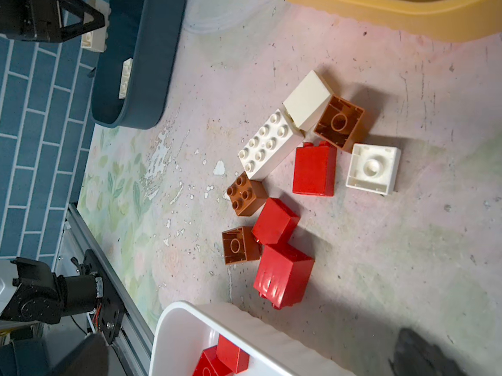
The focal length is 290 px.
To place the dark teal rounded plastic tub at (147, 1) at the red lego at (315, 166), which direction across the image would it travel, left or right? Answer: right
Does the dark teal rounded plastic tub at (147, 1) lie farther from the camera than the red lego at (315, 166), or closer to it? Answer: farther
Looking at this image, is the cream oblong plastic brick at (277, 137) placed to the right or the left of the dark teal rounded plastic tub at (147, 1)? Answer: right
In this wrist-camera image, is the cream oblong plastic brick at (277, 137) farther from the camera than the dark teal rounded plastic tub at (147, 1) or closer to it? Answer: closer
